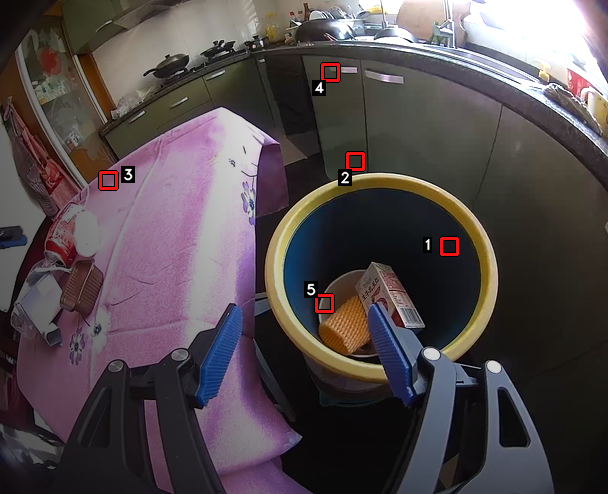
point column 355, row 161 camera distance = 813 mm
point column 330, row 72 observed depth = 600 mm
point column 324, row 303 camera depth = 333 mm
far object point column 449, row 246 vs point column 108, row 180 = point column 108, row 180
